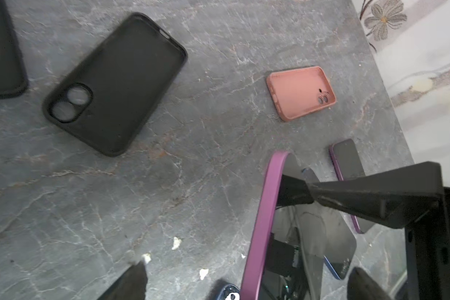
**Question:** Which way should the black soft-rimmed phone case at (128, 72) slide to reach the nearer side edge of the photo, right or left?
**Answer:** left

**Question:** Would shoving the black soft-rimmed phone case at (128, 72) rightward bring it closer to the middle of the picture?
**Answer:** yes

